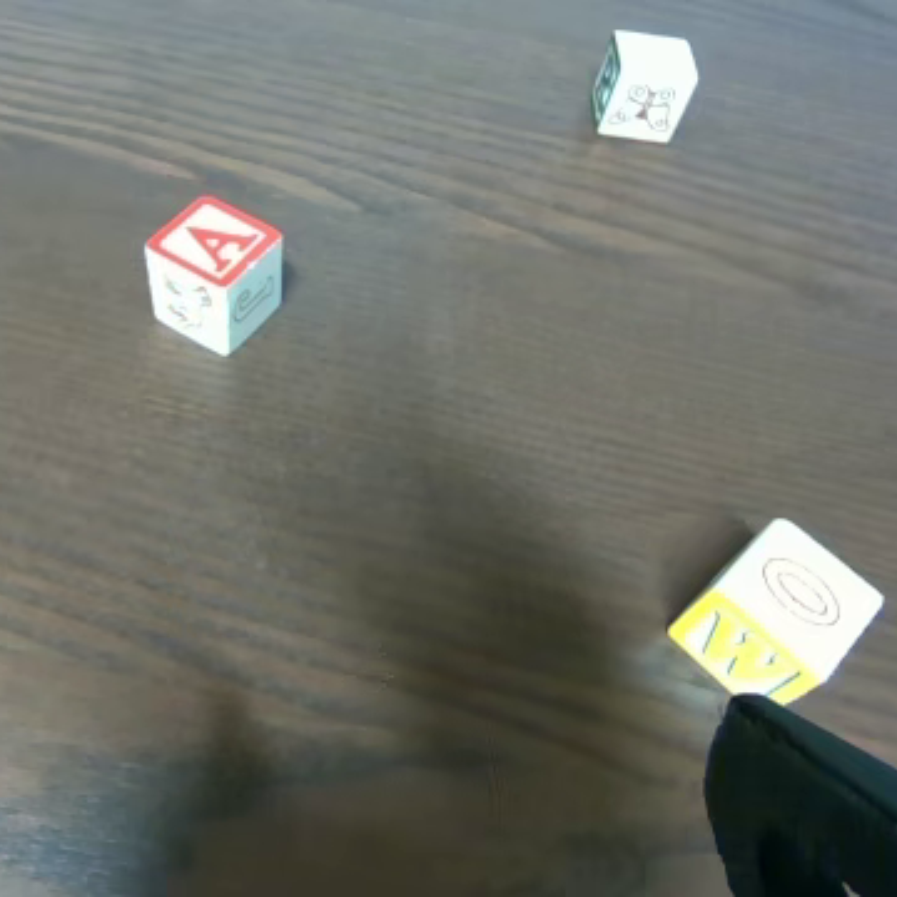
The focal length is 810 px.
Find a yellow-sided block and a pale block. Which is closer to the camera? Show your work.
Yellow-sided block: pixel (728, 644), depth ~ 19.3 cm
Pale block: pixel (644, 88), depth ~ 31.0 cm
Compare the depths: 19.3 < 31.0
Answer: yellow-sided block
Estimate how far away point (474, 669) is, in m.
0.202
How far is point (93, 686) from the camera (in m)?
0.191
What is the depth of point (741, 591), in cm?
18.6
